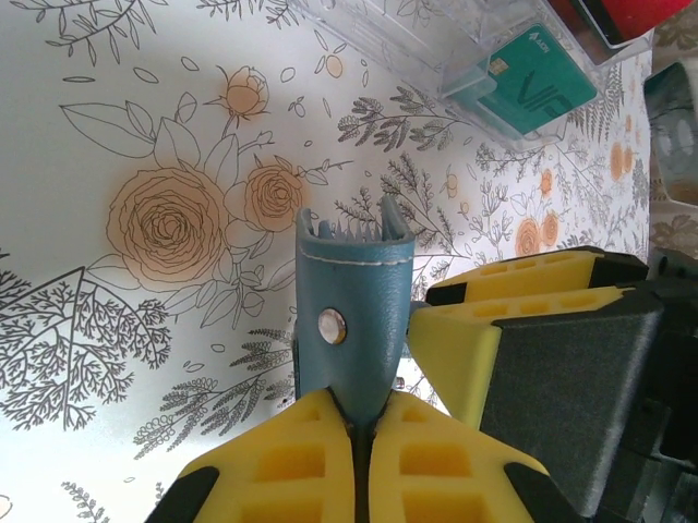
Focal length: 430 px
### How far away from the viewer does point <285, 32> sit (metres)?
Approximately 0.16 metres.

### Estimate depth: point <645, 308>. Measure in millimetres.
Approximately 100 millimetres.

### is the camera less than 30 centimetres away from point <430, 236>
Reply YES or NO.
YES.

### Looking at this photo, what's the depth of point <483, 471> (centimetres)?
Approximately 6 centimetres.

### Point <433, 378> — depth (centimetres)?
Approximately 13 centimetres.

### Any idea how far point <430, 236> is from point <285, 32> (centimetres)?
Approximately 12 centimetres.

